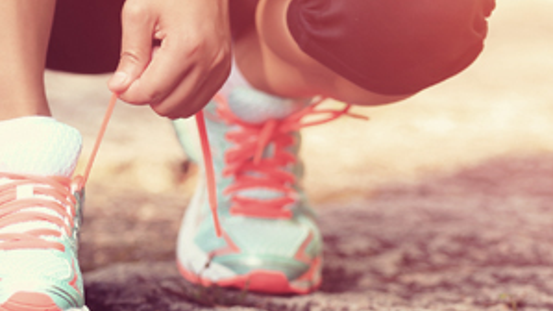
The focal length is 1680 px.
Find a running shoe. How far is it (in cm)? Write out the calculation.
Location: (252, 204)
Edges: (232, 91), (254, 291)
Size in the image = √((254 - 232)² + (291 - 91)²) = 201 px
Physical size ≈ 14.5 cm
Depth = focal length × physical size / size in the image = 1680 × 14.5 / 201 = 121.2 cm
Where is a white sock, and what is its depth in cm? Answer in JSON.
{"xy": [24, 147], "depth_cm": 98.7}
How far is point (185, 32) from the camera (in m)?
0.962
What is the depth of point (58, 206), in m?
0.999
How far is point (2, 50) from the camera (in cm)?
99.3
